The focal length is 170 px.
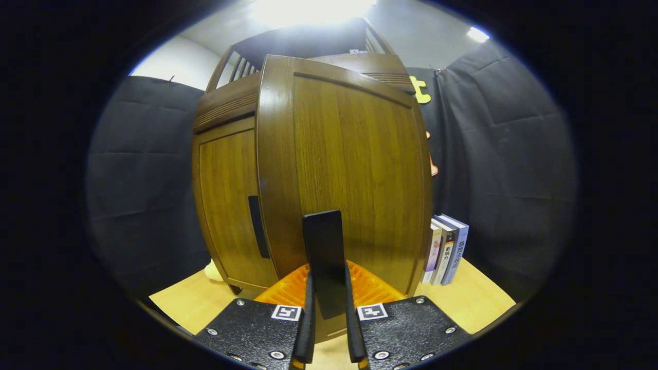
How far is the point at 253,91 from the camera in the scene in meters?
0.301

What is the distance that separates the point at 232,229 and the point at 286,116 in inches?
13.41

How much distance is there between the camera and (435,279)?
39.8cm

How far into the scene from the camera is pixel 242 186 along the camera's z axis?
32.7 cm

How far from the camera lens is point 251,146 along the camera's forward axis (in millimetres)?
316

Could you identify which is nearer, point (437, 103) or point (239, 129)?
point (239, 129)

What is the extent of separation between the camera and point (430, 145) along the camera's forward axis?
2.765 ft

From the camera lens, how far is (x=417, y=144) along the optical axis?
258 millimetres

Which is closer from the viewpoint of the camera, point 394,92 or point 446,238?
point 394,92

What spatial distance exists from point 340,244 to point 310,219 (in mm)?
38

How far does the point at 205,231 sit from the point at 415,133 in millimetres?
582

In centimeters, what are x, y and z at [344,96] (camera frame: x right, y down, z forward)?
(1.8, -13.4, 17.9)

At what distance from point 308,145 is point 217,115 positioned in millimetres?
355

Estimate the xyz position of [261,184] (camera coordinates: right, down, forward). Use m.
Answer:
(-0.063, -0.005, 0.143)

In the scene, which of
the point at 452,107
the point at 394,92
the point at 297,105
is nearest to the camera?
the point at 297,105

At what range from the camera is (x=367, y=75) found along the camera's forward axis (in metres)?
0.261

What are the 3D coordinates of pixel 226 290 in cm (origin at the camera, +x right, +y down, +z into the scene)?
(-40.5, 45.1, 43.0)

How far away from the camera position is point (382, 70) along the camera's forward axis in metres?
0.255

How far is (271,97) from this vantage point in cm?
13.7

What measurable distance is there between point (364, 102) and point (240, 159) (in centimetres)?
28.4

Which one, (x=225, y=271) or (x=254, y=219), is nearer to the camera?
(x=254, y=219)

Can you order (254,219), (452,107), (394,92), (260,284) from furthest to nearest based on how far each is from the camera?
1. (452,107)
2. (260,284)
3. (254,219)
4. (394,92)

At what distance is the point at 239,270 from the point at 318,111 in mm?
479
